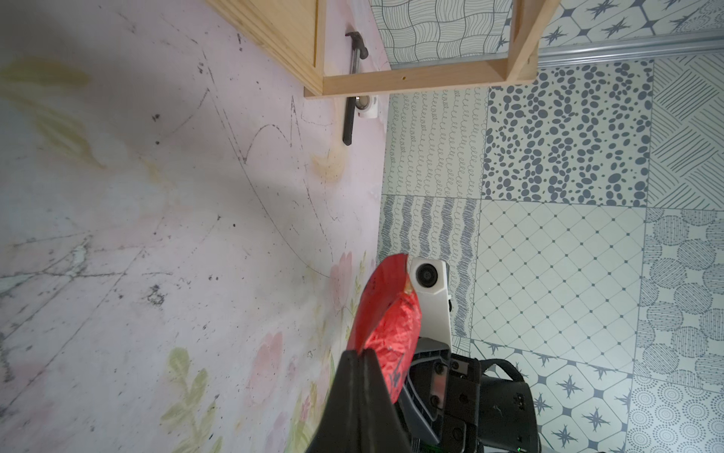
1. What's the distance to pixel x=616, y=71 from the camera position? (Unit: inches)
23.6 in
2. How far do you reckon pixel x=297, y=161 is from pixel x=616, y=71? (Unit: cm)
79.4 cm
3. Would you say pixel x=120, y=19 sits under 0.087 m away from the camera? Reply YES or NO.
NO
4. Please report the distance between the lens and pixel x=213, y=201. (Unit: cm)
19.0 cm
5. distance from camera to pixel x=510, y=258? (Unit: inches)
25.9 in
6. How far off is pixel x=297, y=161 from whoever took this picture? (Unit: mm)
291 mm
